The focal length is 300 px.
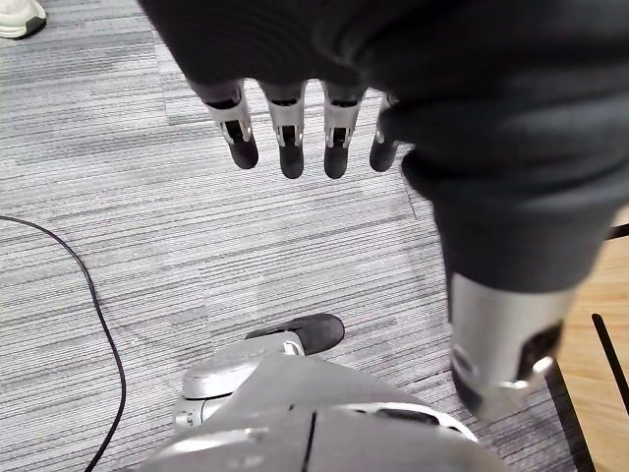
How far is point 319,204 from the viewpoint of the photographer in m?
0.629

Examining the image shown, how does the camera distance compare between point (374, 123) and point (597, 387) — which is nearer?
point (597, 387)

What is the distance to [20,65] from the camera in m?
0.586

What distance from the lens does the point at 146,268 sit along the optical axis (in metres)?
0.540

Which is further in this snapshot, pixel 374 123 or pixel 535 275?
pixel 374 123

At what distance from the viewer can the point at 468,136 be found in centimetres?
6.3

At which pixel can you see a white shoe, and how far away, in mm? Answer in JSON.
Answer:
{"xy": [21, 15], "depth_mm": 591}

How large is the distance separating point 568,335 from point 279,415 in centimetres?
60.1

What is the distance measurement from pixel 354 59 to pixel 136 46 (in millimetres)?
817

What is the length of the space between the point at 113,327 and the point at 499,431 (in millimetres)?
737

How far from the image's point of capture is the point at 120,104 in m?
0.606

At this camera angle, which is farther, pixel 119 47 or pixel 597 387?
pixel 119 47

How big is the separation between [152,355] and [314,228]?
0.366 m

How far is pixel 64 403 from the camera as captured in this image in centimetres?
47.4

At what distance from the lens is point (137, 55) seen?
25.25 inches

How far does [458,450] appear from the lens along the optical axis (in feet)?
0.359

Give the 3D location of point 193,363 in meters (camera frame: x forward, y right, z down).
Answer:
(0.517, -0.225, 0.205)

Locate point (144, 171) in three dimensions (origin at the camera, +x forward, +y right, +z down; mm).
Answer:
(581, -346, -143)
